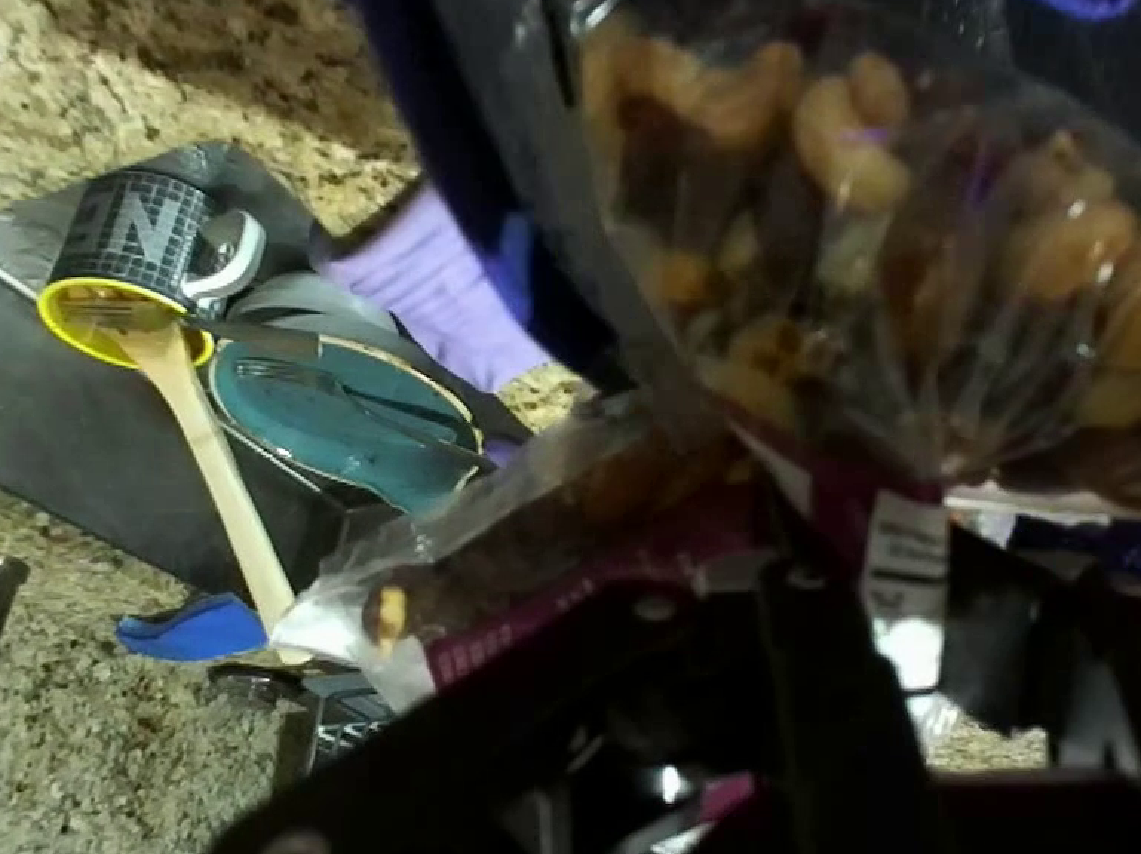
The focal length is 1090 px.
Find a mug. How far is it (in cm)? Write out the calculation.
Position in the image: (163, 252)
Edge pixels: (66, 237), (217, 302)
Apparent span = √((217 − 66)² + (302 − 237)²) = 164 px
True span ≈ 9.3 cm
Distance = focal length × true span / apparent span = 1090 × 9.3 / 164 = 61.8 cm
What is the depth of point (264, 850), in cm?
8.6
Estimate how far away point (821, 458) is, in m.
0.136
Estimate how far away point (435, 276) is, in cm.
42.3
